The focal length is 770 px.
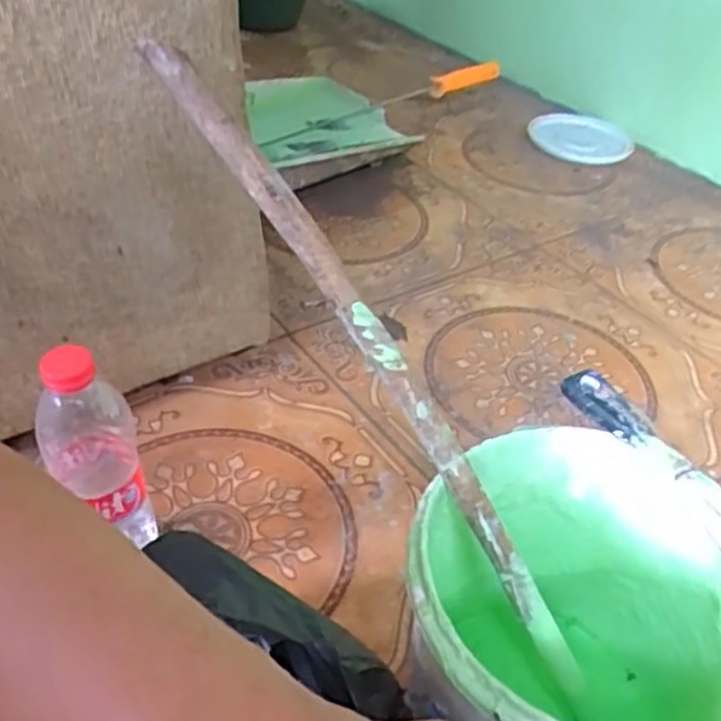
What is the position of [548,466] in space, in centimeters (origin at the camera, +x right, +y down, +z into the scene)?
(12.5, 7.0, 51.3)

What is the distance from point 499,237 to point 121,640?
0.91m

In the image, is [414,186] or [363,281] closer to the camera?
[363,281]

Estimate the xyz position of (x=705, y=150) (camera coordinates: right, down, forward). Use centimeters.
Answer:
(59.8, -36.3, 133.7)

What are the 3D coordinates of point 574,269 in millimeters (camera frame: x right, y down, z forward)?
(280, -120, 1012)

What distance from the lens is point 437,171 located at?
1.21m

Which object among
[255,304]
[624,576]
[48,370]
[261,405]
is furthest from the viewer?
[261,405]

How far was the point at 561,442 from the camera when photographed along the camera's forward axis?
19.73 inches

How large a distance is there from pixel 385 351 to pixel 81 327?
31.2cm

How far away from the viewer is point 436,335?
89.1cm

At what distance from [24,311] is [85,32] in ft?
0.69

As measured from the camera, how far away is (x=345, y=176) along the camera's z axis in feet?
3.76

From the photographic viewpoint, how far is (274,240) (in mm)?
981

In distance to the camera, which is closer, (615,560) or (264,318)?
(615,560)

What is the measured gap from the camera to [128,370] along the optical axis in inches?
26.67

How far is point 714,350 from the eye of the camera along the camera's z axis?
0.91m

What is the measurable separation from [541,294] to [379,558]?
45.1 centimetres

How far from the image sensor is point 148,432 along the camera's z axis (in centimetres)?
73.7

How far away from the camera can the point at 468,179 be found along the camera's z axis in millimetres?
1198

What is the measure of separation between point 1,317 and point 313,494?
29.8 cm

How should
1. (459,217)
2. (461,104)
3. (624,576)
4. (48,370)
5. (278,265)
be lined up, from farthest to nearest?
(461,104) > (459,217) > (278,265) > (624,576) > (48,370)

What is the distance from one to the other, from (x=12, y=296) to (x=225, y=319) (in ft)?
0.60

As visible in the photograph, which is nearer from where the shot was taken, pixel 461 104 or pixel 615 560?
pixel 615 560
